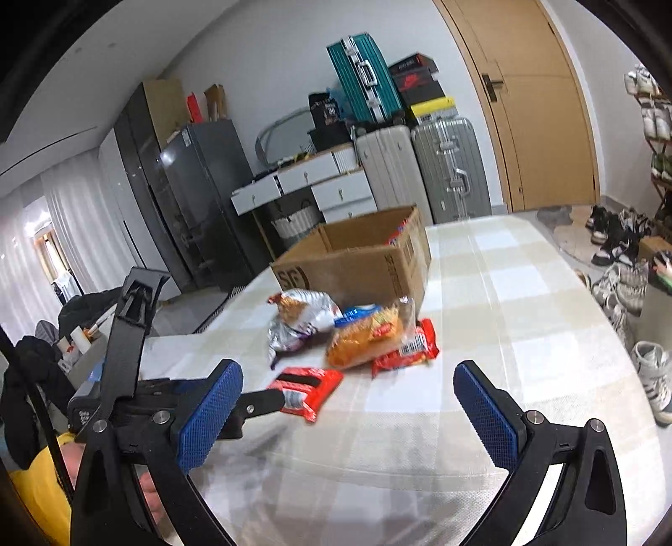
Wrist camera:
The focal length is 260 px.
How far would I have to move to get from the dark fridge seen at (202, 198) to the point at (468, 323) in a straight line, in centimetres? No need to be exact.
242 cm

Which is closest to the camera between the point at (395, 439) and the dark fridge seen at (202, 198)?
the point at (395, 439)

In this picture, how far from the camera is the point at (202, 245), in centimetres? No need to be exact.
231 cm

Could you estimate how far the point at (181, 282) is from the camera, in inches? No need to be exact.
111 in

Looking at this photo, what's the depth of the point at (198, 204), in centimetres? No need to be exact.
204 cm

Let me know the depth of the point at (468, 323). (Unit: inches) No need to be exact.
12 in

